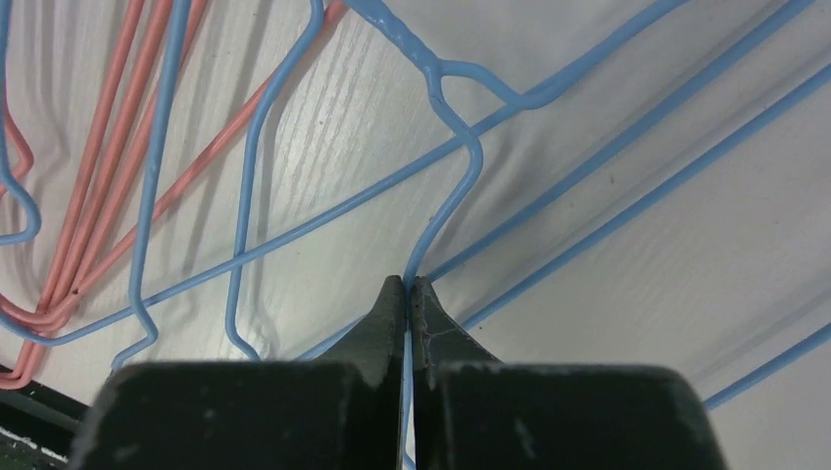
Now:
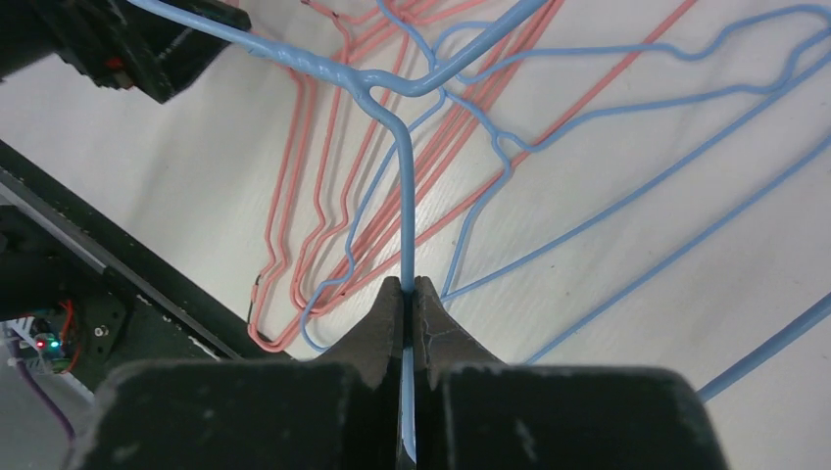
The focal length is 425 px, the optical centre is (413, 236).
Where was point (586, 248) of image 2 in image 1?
[492, 179]
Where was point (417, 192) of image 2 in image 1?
[153, 89]
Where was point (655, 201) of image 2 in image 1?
[629, 70]
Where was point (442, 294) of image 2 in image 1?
[247, 279]
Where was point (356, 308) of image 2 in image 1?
[117, 309]
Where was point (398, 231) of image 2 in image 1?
[141, 172]
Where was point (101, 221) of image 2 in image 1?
out of view
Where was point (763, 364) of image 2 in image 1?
[791, 358]
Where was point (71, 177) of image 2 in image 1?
out of view
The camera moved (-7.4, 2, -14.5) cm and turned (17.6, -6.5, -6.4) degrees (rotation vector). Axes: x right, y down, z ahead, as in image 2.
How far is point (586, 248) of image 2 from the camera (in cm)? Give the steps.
Same point in image 1: (492, 179)
Lens distortion: small
With the camera's turn undone = (492, 179) rotated by (-17.6, 6.5, 6.4) degrees = (543, 323)
Disparity in y = 323 - 248 = 75 px
Pixels from centre = 323 - 236 = 87 px
Depth = (focal length * move down - pixels from centre * move ahead) / disparity = (425 * 2 - 87 * (-14.5)) / 75 = (850 - (-1261.5)) / 75 = 2111.5 / 75 = 28.2 cm
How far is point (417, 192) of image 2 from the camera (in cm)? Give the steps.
Same point in image 1: (153, 89)
Lens distortion: small
With the camera's turn undone = (153, 89) rotated by (-17.6, 6.5, 6.4) degrees = (237, 207)
Disparity in x = 237 - 417 = -180 px
Pixels from centre = 237 - 413 = -176 px
Depth = (focal length * move right - pixels from centre * move ahead) / disparity = (425 * (-7.4) - (-176) * (-14.5)) / (-180) = (-3145 - 2552) / (-180) = -5697 / (-180) = 31.6 cm
